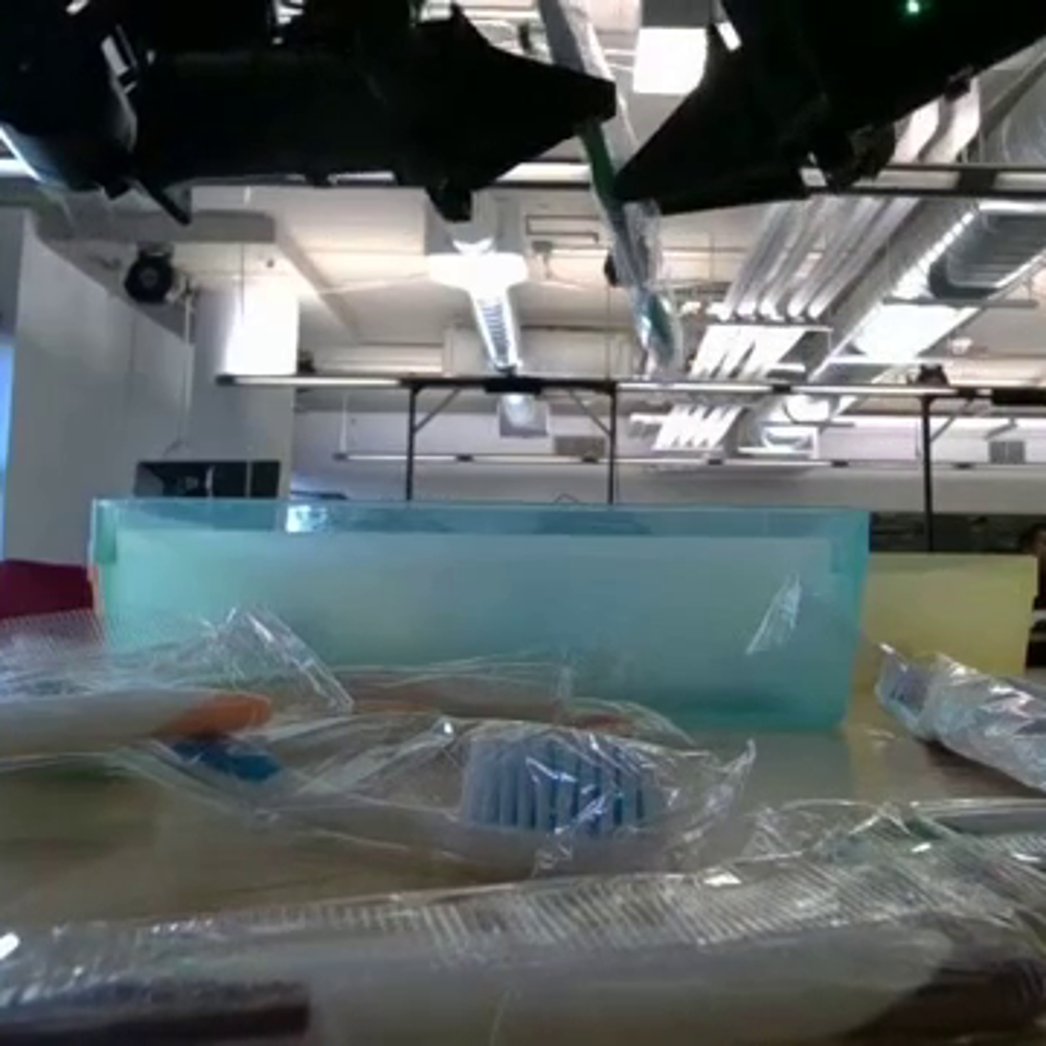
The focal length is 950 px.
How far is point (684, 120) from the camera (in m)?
0.391
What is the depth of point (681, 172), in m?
0.397
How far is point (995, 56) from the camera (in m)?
0.371
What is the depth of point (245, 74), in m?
0.413
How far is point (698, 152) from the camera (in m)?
0.392
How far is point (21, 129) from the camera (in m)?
0.400
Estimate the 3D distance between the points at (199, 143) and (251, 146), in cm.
2.3
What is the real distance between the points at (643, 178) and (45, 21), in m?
0.257
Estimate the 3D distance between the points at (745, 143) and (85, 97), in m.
0.281
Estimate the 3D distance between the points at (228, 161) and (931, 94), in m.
0.305
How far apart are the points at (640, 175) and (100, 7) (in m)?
0.238
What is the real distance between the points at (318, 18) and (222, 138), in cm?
6.7
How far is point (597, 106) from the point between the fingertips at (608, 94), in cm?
1.1
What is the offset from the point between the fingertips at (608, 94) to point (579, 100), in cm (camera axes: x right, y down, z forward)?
-1.4, 0.7, -1.0
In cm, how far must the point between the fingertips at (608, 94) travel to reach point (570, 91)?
2.1
